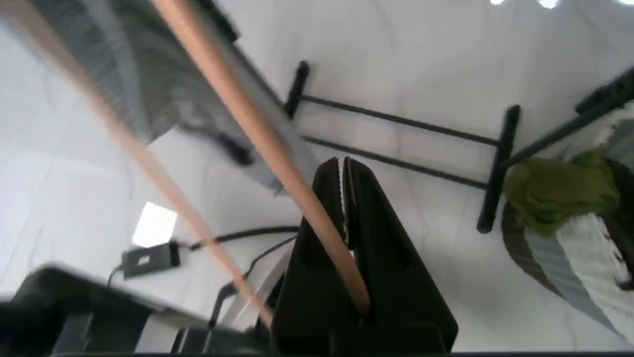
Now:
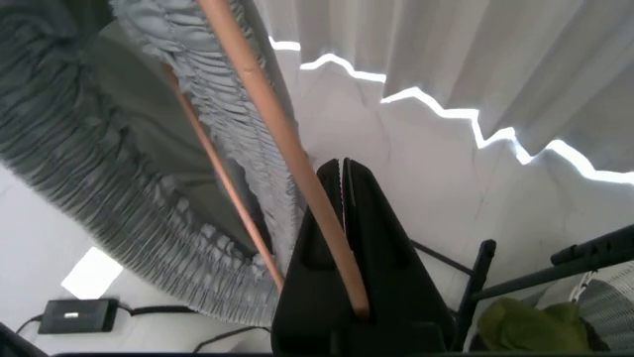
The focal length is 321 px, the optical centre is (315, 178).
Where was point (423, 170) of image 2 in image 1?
[433, 47]
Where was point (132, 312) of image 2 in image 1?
[191, 248]
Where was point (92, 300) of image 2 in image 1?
[156, 246]
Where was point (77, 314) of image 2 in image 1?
[148, 259]
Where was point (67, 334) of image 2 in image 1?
[147, 275]
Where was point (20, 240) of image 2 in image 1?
[78, 210]
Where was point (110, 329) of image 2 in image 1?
[179, 264]
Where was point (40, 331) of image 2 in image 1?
[125, 276]
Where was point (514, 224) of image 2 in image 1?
[540, 81]
